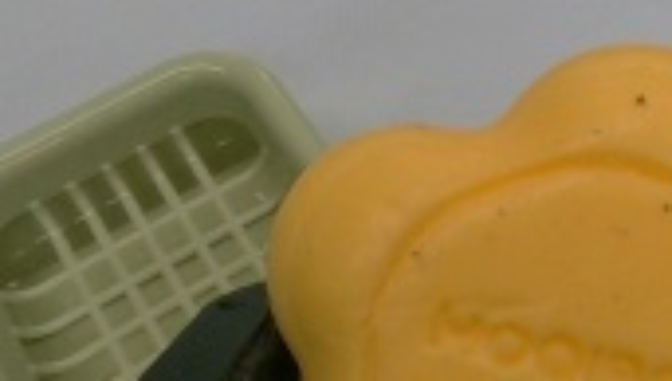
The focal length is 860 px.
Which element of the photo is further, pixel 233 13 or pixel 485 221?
pixel 233 13

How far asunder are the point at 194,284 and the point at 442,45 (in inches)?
3.80

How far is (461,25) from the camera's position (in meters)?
0.242

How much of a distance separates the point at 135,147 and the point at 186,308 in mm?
41

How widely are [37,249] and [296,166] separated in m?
0.064

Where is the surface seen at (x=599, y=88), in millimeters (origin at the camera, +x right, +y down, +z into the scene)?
(23, -9, 73)

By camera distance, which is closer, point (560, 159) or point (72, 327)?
point (560, 159)

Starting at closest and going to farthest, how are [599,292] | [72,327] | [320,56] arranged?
[599,292], [72,327], [320,56]

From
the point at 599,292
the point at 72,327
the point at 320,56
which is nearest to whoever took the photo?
the point at 599,292

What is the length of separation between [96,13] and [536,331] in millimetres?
221

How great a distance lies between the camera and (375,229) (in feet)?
0.236

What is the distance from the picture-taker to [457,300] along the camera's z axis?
0.068m

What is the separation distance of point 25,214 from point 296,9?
0.094 m

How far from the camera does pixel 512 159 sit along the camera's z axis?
0.235ft

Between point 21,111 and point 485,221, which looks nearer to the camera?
point 485,221

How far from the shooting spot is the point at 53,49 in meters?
0.259

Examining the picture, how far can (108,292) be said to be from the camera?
0.200 metres

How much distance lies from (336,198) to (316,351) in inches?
0.52

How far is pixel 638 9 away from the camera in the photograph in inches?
9.31

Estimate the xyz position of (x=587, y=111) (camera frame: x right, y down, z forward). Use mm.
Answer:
(21, -7, 71)

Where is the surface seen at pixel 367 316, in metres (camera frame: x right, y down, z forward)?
(0.003, 0.010, 0.071)

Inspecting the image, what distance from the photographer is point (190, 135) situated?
215 mm

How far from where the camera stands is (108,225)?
209 millimetres
